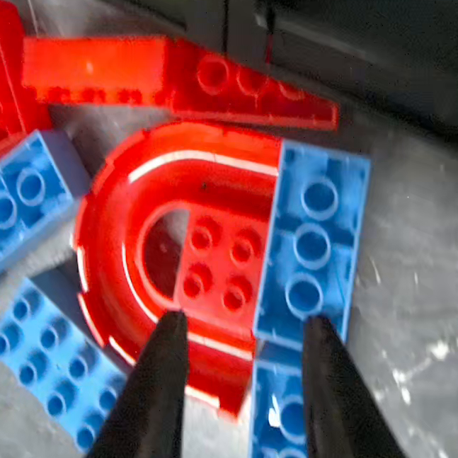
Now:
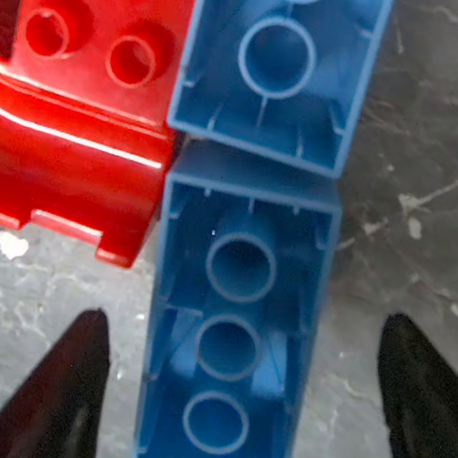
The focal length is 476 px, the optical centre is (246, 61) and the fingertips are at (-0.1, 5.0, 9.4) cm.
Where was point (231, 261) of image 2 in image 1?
[291, 414]
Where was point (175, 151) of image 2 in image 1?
[257, 349]
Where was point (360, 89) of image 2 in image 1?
[346, 307]
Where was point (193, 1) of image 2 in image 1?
[261, 267]
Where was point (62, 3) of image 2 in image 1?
[199, 269]
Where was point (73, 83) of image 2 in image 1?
[204, 312]
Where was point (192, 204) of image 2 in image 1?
[268, 380]
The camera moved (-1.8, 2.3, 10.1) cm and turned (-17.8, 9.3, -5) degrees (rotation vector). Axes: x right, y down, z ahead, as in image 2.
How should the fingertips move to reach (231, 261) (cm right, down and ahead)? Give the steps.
Same point in image 1: (291, 414)
Lens distortion: small, but non-square pixels can throw off triangulation
Depth by eye: about 9.0 cm
Right of the camera: about -0.3 cm
Down from the camera: about 3.6 cm
Offset = (right, down, depth) - fingertips = (-0.3, 3.6, 9.0) - (-0.1, 5.0, 9.4) = (-0.2, -1.4, -0.4) cm
Between the fingers? maybe
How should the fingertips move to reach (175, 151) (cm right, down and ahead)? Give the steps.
Same point in image 1: (257, 349)
Lens distortion: small, but non-square pixels can throw off triangulation
Depth by eye: about 10.5 cm
Right of the camera = (x - centre x) * depth / focal length = (175 - 246) * 10.5 / 476 = -1.6 cm
Down from the camera = (y - centre y) * depth / focal length = (151 - 61) * 10.5 / 476 = 2.0 cm
Offset = (right, down, depth) - fingertips = (-1.6, 2.0, 10.5) - (-0.1, 5.0, 9.4) = (-1.5, -3.0, 1.1) cm
Between the fingers? no
